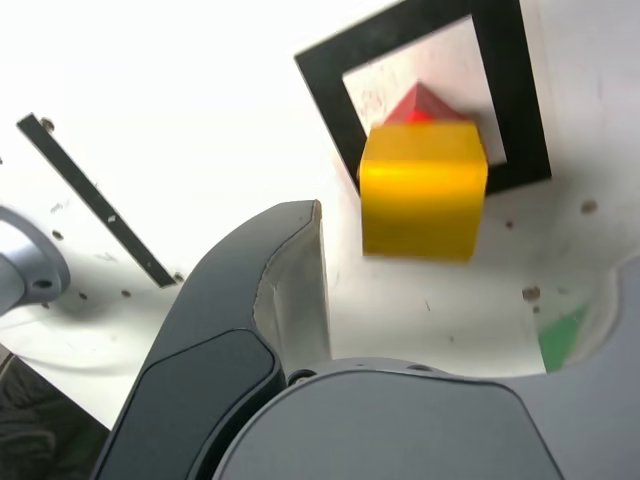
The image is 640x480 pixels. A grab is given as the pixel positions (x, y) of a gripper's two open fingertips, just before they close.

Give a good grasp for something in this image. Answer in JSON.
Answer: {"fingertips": [[341, 172], [504, 175]]}

